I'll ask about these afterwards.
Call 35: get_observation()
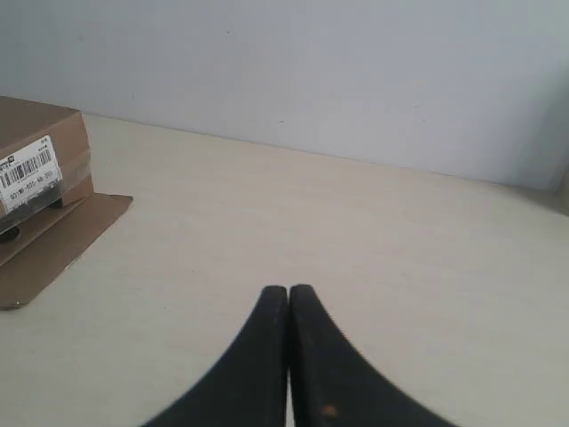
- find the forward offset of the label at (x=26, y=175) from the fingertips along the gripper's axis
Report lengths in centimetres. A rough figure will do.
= 27
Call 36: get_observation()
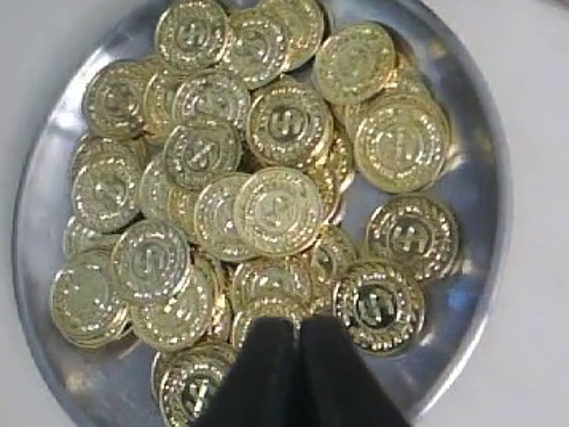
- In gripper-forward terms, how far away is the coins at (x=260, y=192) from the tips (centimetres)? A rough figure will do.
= 18
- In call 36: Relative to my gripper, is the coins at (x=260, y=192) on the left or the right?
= left
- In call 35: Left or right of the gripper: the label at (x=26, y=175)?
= left
